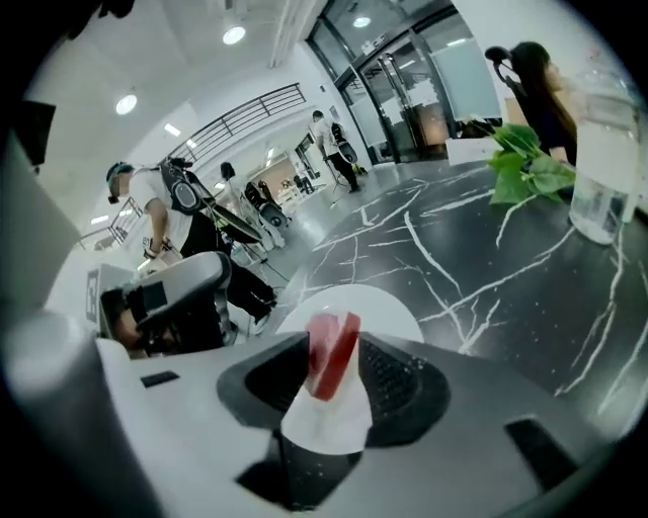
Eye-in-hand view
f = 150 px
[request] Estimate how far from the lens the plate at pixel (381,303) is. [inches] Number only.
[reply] 5.5
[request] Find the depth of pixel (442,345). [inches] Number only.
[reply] 3.6
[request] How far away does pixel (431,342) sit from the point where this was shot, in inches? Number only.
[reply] 3.8
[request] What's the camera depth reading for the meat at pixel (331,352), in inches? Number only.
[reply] 3.8
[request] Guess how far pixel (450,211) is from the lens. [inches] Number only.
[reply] 7.8
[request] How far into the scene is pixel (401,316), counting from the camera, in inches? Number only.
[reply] 4.7
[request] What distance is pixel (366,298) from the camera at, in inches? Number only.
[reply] 6.0
